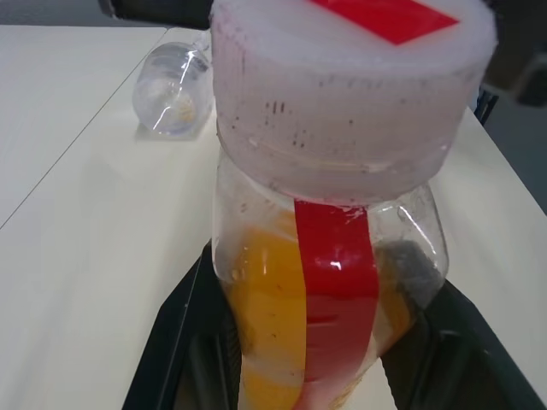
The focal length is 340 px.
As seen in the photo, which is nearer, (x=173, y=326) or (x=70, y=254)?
(x=173, y=326)

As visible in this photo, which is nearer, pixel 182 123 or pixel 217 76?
pixel 217 76

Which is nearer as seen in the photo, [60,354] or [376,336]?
[376,336]

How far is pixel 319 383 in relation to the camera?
2.84 inches

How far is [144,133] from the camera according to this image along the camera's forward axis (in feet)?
1.052

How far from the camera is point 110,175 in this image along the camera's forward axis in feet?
0.914

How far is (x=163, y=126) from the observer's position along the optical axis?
0.986 ft

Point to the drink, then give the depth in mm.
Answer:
[269,321], 62 mm

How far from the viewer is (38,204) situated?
25.4cm

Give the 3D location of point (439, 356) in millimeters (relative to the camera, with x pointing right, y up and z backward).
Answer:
(31, -28, -63)

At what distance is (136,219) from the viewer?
0.796ft

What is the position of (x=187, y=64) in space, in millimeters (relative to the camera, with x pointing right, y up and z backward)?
(-77, 127, -299)

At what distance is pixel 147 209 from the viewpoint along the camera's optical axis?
0.818 feet

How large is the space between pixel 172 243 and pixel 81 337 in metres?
0.075

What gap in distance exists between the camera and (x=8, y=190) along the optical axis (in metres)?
0.264

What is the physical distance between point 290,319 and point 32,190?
0.285m

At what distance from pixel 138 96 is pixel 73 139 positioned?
82mm
